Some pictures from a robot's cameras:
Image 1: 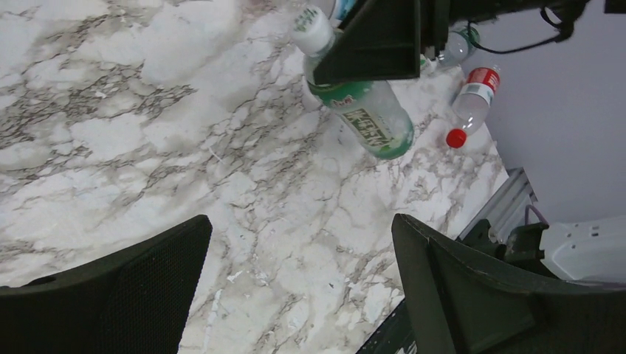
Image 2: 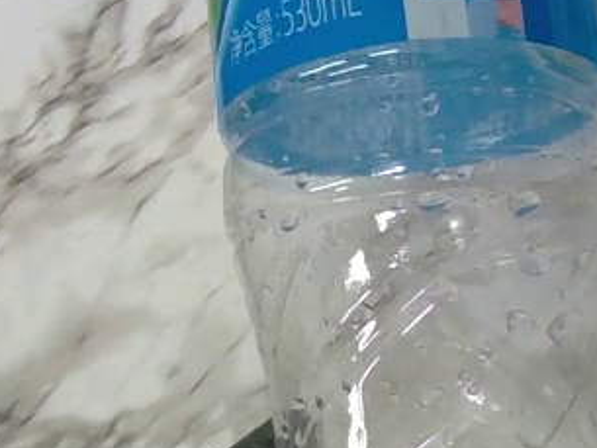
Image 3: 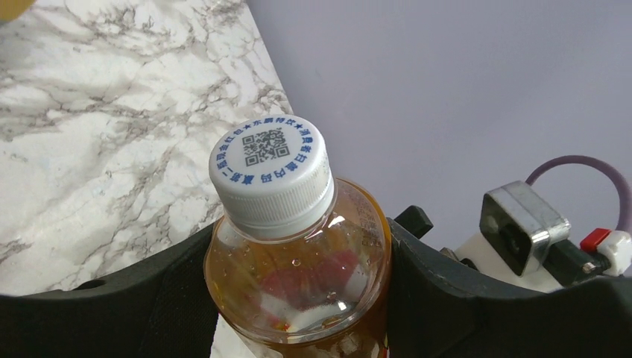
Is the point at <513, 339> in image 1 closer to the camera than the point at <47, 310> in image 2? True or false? True.
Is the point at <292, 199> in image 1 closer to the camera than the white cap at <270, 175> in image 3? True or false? False.
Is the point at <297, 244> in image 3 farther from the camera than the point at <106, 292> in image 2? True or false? False.
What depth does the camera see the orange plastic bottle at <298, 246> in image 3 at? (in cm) 9.3 cm.
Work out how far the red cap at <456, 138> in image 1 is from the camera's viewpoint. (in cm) 55.7 cm.
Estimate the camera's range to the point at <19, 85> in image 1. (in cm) 27.2 cm.
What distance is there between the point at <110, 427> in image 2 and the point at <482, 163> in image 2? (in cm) 24.9 cm.
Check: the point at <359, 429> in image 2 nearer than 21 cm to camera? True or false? True.
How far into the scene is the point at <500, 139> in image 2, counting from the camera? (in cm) 10.4 cm.
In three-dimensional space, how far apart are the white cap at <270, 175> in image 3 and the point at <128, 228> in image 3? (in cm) 36.3 cm.
